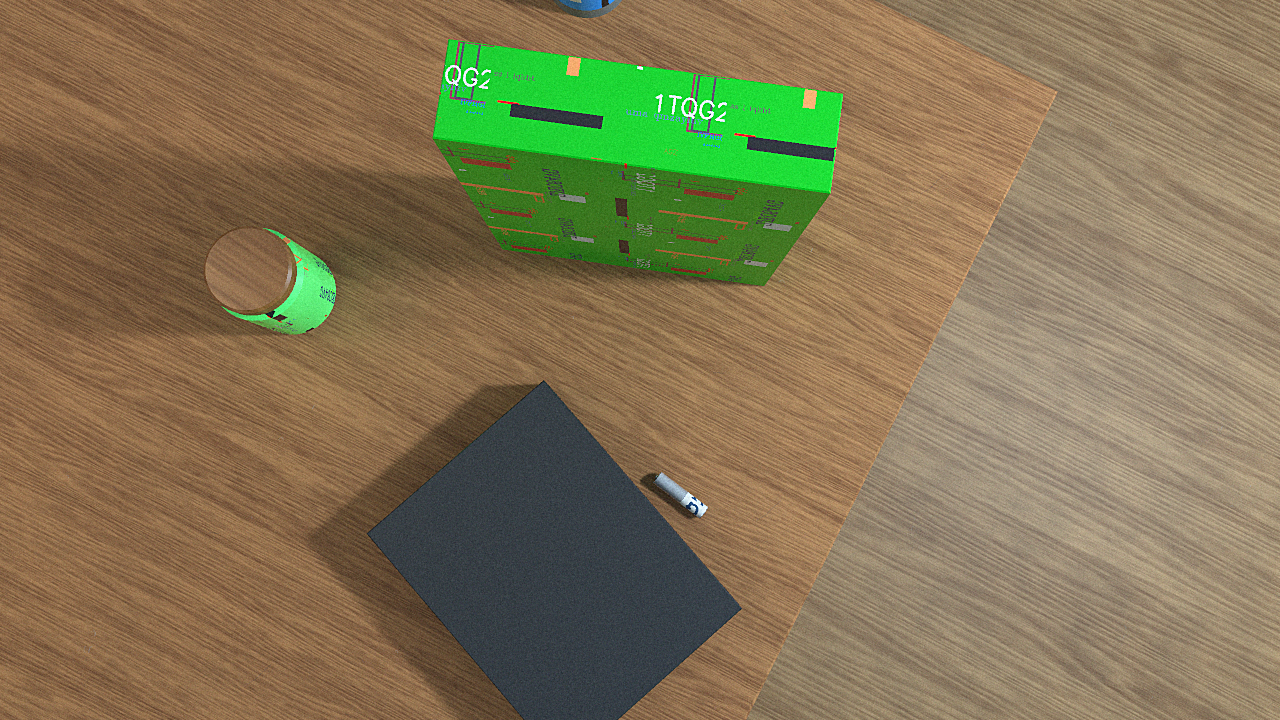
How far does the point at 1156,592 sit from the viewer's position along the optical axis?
5.112ft

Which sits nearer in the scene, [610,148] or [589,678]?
[610,148]

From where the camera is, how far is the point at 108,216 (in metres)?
0.865

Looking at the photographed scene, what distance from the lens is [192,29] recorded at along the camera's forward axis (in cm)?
87.9

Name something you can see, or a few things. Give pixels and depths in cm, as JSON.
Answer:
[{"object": "box", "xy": [635, 160], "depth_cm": 56.6}]

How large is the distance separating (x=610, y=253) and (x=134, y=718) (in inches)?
19.37

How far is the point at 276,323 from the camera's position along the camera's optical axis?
2.596 feet

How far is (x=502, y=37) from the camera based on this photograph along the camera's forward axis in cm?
87.9

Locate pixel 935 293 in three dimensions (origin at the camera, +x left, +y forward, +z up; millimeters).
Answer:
(-227, 861, 51)

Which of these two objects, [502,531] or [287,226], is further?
[287,226]

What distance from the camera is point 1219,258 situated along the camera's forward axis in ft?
5.253

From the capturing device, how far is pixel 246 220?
865 millimetres

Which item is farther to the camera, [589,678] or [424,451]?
[424,451]

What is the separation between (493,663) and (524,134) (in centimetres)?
40.5

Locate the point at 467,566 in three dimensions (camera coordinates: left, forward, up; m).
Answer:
(0.124, 0.805, -0.148)

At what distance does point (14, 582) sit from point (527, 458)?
39.9cm

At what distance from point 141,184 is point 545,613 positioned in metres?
0.453

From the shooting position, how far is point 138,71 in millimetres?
876
